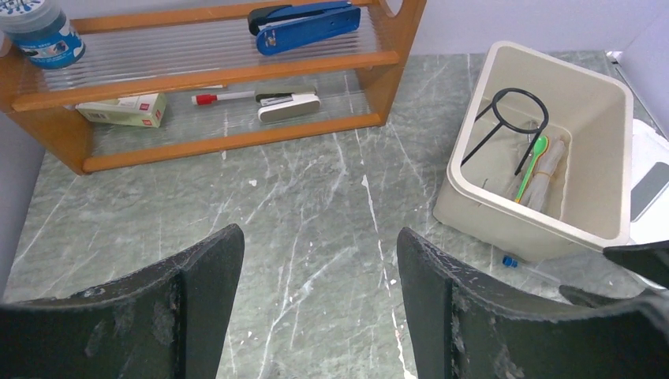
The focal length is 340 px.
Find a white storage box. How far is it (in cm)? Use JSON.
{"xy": [586, 99], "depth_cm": 52.5}
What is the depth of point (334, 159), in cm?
56.9
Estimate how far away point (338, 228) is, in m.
0.513
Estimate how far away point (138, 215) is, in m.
0.499
